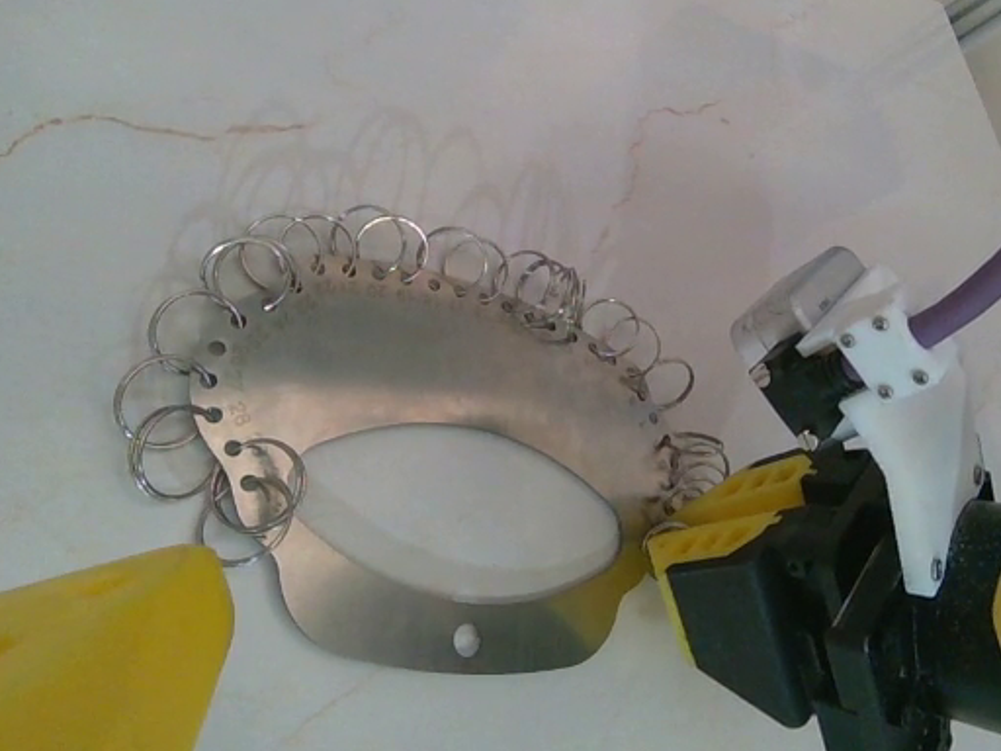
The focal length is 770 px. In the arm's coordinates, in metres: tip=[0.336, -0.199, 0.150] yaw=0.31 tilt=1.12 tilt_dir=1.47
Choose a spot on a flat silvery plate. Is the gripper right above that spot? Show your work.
Flat silvery plate: pixel (393, 378)
Going straight down, the gripper lands at: (259, 660)
Error right in the image ≈ 0.022 m
Error up in the image ≈ 0.079 m
Image right, in the arm's axes = (cos(yaw), sin(yaw)) = (cos(0.31), sin(0.31)) = (0.952, 0.305)
Image up, in the arm's axes = (-sin(yaw), cos(yaw)) = (-0.305, 0.952)
Move = error right * image right + error up * image up = 0.022 * (0.952, 0.305) + 0.079 * (-0.305, 0.952) = (-0.003, 0.082) m
New position = tip + move = (0.336, -0.199) + (-0.003, 0.082) = (0.333, -0.117) m
Distance to move = sqrt((-0.003)^2 + 0.082^2) = 0.082 m
Lined up (within 0.02 m)? 0.082 >= 0.02, so no
